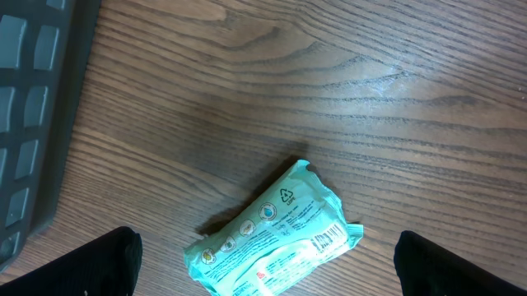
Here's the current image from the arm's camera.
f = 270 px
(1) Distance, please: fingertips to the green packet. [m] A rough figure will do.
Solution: Around 0.10 m, I'd say.
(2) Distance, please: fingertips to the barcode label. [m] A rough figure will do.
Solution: Around 0.12 m, I'd say.
